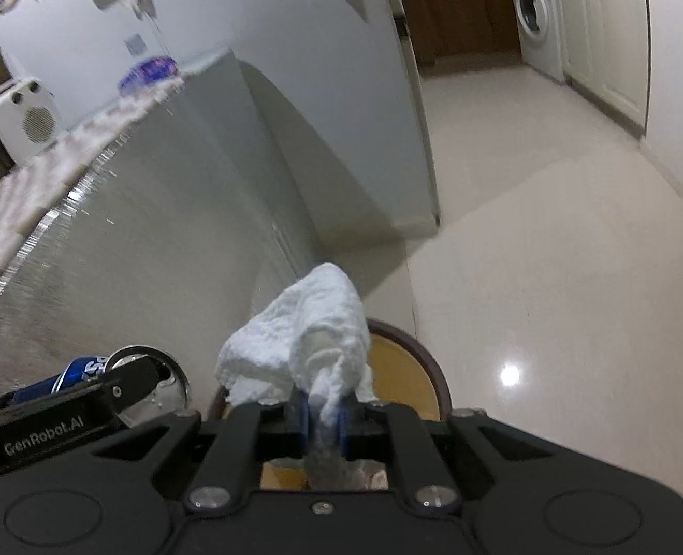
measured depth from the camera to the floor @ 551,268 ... 39.6 inches
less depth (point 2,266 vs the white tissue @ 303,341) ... the white tissue @ 303,341
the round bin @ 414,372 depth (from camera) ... 15.2 inches
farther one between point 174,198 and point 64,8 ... point 64,8
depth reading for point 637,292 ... 33.6 inches
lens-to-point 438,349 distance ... 37.1 inches
